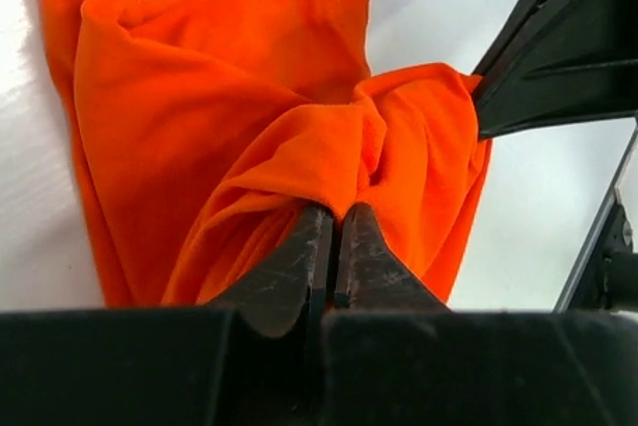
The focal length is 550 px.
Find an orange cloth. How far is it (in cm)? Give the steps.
Position in the image: (227, 105)
Endpoints: (62, 98), (469, 90)
Size in pixels = √((469 - 62)² + (98 - 90)²) = 407 px
Actual size ≈ 15.1 cm
Distance from the camera = focal length · actual size / size in pixels = 550 · 15.1 / 407 = 20.4 cm
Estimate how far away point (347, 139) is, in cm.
15.4
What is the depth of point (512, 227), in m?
0.448
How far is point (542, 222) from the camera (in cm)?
49.4
